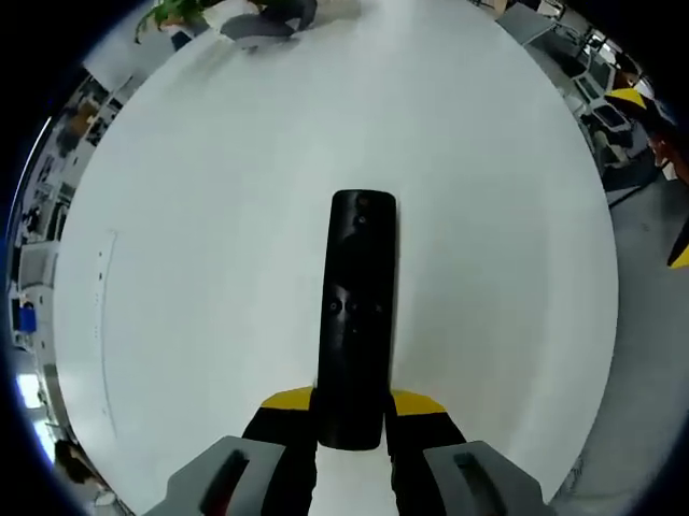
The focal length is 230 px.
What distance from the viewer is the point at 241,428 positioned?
123mm

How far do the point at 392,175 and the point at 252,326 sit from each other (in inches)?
5.35

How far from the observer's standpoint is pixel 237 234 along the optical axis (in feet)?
0.47

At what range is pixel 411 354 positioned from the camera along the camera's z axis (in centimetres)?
12.7

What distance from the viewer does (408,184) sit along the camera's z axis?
0.14m

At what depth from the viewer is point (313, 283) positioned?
13.5 centimetres

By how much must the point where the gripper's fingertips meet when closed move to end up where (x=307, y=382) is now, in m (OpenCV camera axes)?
(-0.027, 0.015, 0.002)

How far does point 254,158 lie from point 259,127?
0.04m

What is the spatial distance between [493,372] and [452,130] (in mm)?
186

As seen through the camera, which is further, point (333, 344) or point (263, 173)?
point (263, 173)

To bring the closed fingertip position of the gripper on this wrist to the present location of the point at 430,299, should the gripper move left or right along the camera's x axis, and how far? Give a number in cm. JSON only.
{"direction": "right", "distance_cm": 4.7}

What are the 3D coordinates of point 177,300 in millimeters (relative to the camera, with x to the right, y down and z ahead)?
(-141, 19, 138)

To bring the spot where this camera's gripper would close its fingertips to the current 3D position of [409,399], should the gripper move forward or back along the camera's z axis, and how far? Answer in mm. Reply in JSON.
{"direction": "back", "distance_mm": 37}

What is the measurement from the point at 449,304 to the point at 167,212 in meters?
0.24

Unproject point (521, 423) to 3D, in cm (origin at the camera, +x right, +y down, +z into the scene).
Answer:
(12.8, 11.4, 11.3)

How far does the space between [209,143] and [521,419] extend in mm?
363

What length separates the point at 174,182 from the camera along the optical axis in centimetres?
15.5

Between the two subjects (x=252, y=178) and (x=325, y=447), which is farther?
(x=252, y=178)

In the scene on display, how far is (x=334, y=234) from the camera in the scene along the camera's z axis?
0.393 feet

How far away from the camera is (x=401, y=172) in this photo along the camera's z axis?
0.14m

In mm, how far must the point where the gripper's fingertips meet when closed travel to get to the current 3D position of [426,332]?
48

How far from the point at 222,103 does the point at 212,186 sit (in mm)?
128

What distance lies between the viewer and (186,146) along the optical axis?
161 millimetres

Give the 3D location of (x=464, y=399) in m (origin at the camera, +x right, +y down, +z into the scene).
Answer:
(0.070, 0.080, 0.120)
